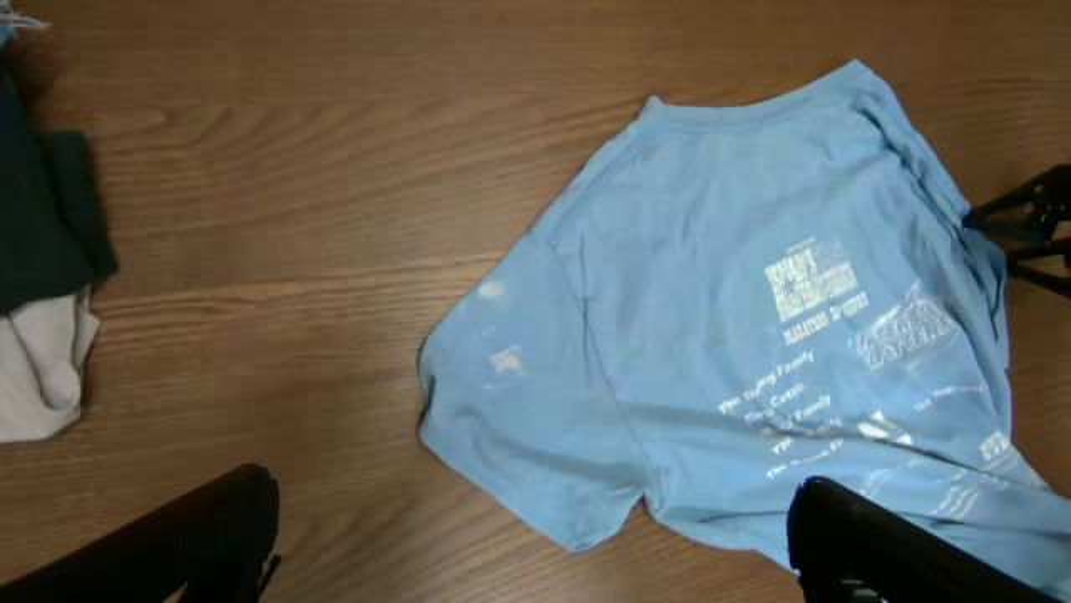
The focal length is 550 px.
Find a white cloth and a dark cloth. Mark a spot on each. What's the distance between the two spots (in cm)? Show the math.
White cloth: at (40, 362), depth ≈ 30.7 cm
Dark cloth: at (40, 218), depth ≈ 30.3 cm
Difference in the image plane ≈ 8.2 cm
Depth difference = 30.7 − 30.3 = 0.4 cm
Distance = √(difference in the image plane² + depth difference²) = √(8.2² + 0.4²) = 8.2 cm
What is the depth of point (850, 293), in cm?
48.4
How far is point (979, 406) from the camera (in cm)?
50.4
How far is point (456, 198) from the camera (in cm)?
40.2
